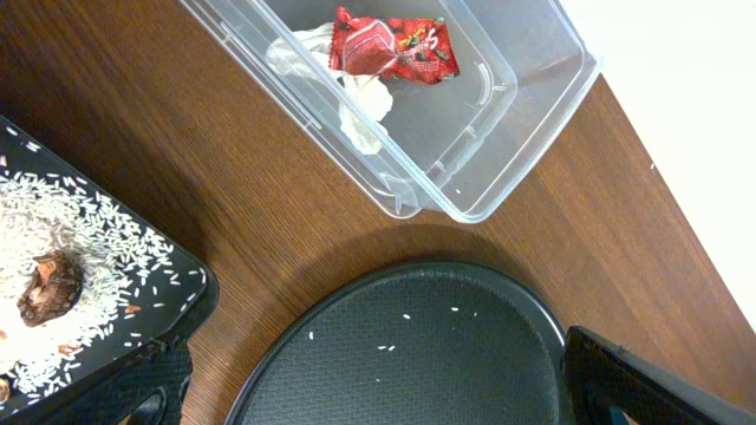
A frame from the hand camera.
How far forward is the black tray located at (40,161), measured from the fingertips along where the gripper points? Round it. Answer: 16 centimeters.
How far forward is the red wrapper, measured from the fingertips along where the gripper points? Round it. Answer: 26 centimeters.
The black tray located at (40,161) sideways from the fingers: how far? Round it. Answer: Left by 22 centimeters.
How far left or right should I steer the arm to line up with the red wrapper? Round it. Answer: Right by 1 centimeter.
